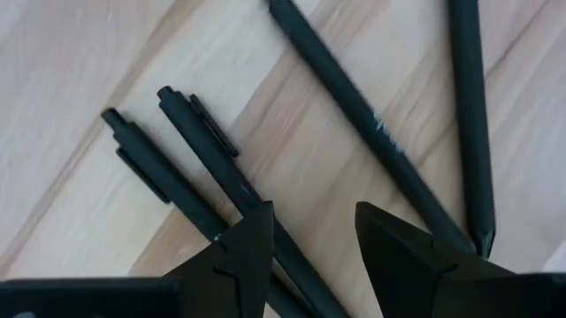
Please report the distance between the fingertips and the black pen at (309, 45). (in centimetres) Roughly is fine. 6 cm
